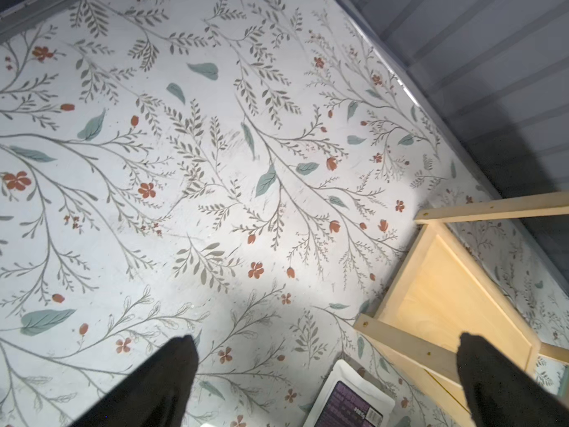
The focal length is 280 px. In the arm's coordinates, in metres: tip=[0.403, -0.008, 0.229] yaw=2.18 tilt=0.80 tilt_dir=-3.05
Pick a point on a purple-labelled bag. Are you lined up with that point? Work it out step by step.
Purple-labelled bag: pixel (350, 408)
Spot straight below the gripper: (227, 287)
Offset right in the picture ≈ 0.135 m
Offset up in the picture ≈ -0.126 m
Picture right, in the arm's axes = (cos(yaw), sin(yaw)) = (cos(2.18), sin(2.18)) = (-0.572, 0.820)
Picture up, in the arm's axes = (-sin(yaw), cos(yaw)) = (-0.820, -0.572)
Move = offset right × picture right + offset up × picture up = 0.135 × (-0.572, 0.820) + (-0.126) × (-0.820, -0.572) = (0.026, 0.183) m
Goal = tip + move = (0.403, -0.008) + (0.026, 0.183) = (0.429, 0.175) m
Length of the move = √(0.026² + 0.183²) = 0.185 m
Lined up (within 0.02 m)? 0.185 ≥ 0.02, so no
